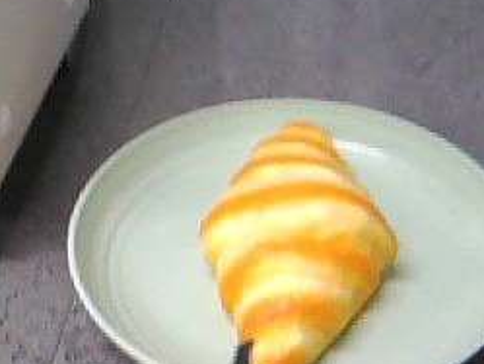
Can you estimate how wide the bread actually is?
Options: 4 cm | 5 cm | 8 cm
8 cm
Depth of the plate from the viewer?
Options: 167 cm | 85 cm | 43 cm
43 cm
